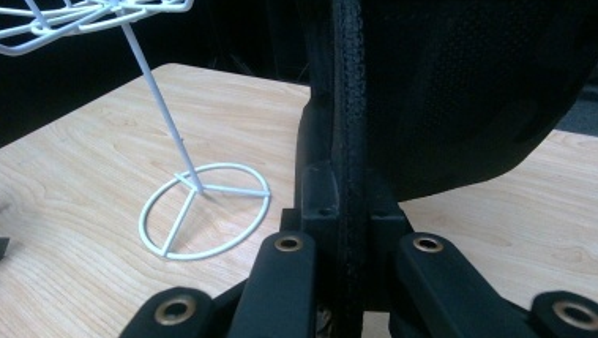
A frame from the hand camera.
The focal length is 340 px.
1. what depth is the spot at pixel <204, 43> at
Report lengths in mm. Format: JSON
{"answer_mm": 1557}
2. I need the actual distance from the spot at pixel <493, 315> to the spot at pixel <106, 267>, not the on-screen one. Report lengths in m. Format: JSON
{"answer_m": 0.349}
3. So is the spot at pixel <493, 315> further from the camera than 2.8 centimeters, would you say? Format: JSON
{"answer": true}
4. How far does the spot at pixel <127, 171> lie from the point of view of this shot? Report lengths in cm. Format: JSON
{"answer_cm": 44.0}
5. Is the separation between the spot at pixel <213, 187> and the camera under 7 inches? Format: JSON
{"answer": false}
